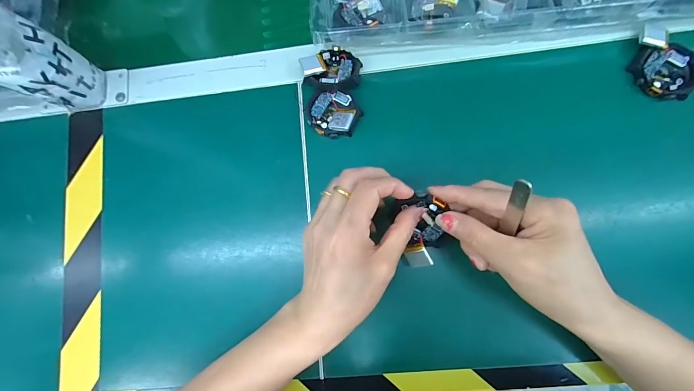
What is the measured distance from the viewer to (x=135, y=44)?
16.25 inches

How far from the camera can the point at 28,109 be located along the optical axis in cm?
31.1

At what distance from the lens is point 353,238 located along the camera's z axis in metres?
0.182

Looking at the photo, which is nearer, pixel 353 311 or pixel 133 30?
pixel 353 311

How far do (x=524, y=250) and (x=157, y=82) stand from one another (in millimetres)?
372

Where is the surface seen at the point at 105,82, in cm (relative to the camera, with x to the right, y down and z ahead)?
(-25.8, -12.1, 31.1)

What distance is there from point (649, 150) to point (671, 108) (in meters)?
0.041

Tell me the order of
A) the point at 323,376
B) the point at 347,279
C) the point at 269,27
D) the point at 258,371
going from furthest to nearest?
the point at 269,27 > the point at 323,376 > the point at 258,371 > the point at 347,279

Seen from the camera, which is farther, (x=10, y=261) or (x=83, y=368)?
(x=10, y=261)

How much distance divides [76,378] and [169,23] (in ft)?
1.566

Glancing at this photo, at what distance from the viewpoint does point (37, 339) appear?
43.0 cm

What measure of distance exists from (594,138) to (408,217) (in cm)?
22.1

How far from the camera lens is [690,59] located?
0.265 metres

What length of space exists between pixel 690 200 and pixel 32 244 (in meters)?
0.798

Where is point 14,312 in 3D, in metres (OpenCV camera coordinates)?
(-0.466, 0.164, 0.408)

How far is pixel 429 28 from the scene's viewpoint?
28.3 cm

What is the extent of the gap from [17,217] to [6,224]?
18 millimetres

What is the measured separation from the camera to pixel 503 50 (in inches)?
11.22

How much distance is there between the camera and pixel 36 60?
0.808ft

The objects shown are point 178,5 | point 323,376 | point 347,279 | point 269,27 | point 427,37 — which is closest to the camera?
point 347,279

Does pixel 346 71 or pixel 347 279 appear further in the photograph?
pixel 346 71

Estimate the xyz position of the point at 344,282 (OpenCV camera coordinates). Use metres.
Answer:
(-0.001, 0.056, 0.187)

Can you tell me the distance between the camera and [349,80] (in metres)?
0.279
